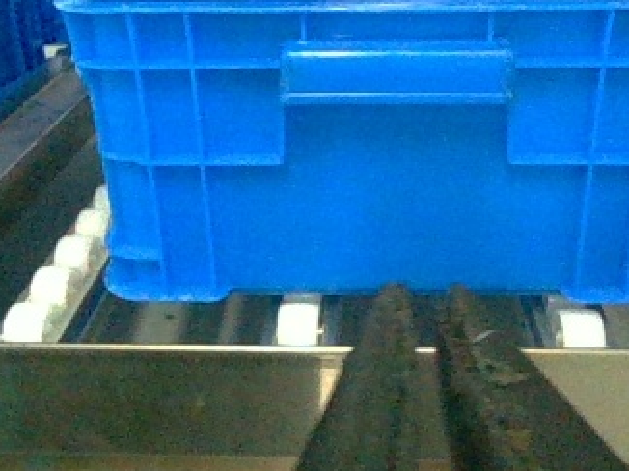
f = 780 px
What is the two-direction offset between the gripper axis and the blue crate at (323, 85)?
2.1 centimetres left / 8.2 centimetres down.
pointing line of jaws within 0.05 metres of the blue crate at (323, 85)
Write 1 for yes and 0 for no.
0
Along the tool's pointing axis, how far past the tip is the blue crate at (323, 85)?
Approx. 23.6 centimetres.
